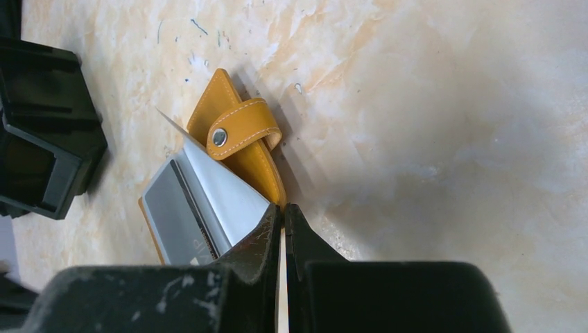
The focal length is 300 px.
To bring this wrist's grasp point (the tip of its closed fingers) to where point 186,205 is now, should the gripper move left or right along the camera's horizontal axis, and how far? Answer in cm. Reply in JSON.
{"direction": "left", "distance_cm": 7.2}

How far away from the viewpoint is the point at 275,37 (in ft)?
0.562

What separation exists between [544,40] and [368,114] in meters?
0.067

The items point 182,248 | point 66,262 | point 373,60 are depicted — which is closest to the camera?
point 373,60

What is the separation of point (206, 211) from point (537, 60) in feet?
0.601

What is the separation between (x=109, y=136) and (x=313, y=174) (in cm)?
26.1

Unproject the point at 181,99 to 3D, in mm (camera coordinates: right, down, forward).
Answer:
(-87, -53, 231)

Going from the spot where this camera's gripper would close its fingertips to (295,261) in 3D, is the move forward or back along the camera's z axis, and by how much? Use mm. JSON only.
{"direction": "back", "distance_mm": 70}

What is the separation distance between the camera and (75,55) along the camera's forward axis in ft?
1.179

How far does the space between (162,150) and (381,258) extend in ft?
0.647

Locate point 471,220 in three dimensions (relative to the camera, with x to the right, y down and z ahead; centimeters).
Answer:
(7.0, 2.0, 11.7)

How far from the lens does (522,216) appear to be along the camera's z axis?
10.7 centimetres

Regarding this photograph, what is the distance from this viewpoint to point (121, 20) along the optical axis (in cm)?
28.6

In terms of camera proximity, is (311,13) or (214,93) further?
(214,93)

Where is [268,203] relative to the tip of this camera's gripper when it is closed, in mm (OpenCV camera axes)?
(-9, -2, 9)

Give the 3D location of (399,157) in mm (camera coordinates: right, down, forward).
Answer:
(47, -5, 132)

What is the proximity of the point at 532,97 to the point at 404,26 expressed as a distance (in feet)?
0.186

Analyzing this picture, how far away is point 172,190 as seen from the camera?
8.72 inches

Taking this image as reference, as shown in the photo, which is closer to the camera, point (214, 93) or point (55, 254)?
point (214, 93)

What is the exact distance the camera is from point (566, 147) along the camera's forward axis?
0.324 ft

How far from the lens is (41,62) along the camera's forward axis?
12.78 inches

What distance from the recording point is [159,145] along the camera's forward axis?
25.5 cm

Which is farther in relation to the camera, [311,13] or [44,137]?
[44,137]

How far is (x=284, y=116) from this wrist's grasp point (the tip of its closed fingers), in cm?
5.5

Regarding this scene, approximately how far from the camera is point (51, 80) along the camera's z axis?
1.048 ft

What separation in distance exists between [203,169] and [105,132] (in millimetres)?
198

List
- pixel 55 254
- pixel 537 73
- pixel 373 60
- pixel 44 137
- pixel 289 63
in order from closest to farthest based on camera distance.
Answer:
pixel 537 73 < pixel 373 60 < pixel 289 63 < pixel 44 137 < pixel 55 254
